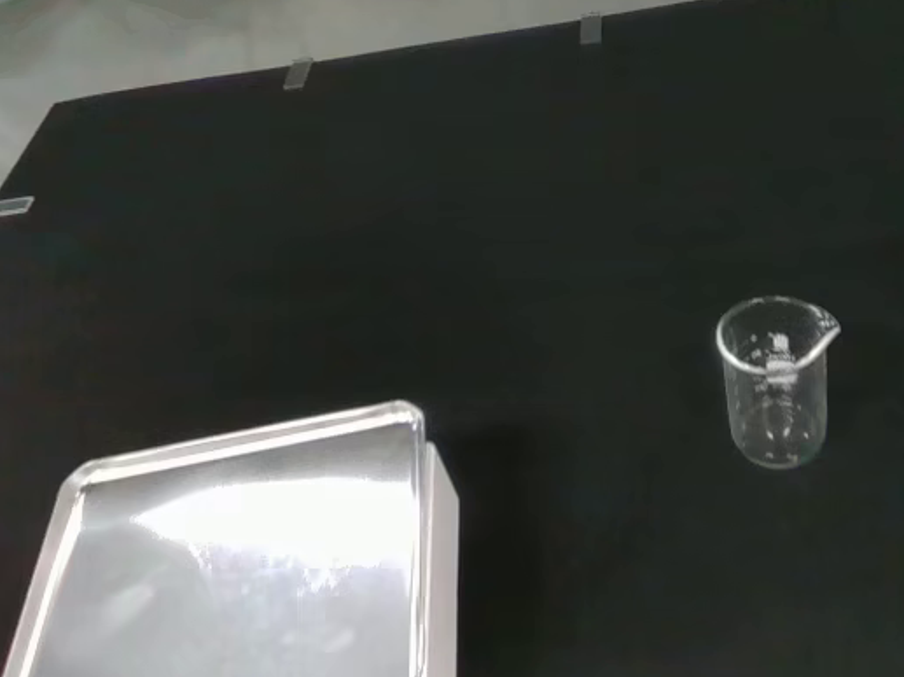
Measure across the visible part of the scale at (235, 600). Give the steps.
Real size ≈ 19.1 cm
Edge pixels: (30, 583), (431, 583)
Size in pixels = 431 − 30 = 401 px
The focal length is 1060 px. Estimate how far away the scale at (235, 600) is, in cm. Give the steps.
Depth = focal length × real size ÷ size in pixels = 1060 × 19.1 ÷ 401 = 50.5 cm
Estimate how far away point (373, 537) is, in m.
0.481
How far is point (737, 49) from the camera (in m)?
0.841
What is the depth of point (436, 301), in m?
0.701
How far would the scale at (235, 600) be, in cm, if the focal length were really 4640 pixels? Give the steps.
Depth = focal length × real size ÷ size in pixels = 4640 × 19.1 ÷ 401 = 221.0 cm
